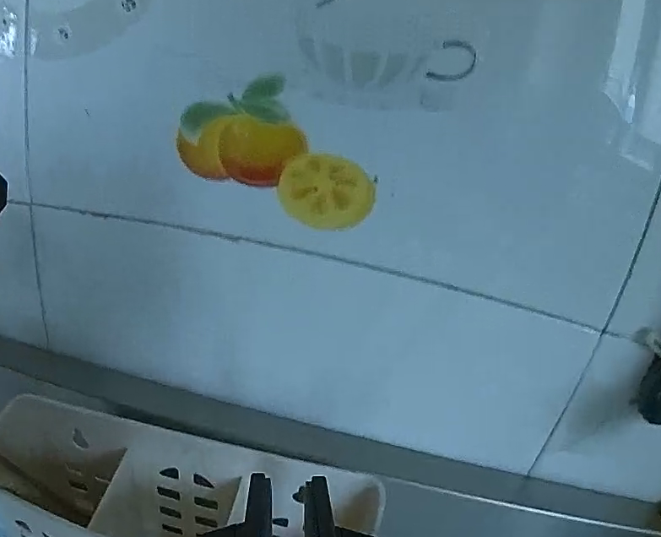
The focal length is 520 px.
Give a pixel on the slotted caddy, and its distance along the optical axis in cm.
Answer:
(116, 488), 22.0 cm

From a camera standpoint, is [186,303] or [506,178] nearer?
[506,178]

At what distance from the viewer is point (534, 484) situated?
11.08 inches

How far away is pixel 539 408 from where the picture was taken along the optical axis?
0.877 ft

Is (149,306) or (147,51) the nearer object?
(147,51)

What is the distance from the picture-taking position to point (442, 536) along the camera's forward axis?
28.7cm

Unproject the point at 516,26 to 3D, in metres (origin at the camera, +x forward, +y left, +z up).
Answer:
(0.196, -0.080, 0.106)

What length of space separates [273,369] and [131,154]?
0.467 feet

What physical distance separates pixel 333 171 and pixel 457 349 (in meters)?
0.11

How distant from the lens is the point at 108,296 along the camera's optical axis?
290 millimetres

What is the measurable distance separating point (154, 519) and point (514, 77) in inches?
11.43

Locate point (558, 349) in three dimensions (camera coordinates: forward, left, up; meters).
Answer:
(0.251, -0.120, -0.038)

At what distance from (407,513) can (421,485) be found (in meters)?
0.03

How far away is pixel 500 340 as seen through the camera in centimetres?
25.6

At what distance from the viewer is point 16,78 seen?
0.24 m

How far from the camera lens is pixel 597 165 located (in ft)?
0.69

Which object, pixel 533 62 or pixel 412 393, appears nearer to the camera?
pixel 533 62

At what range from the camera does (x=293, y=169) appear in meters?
0.24
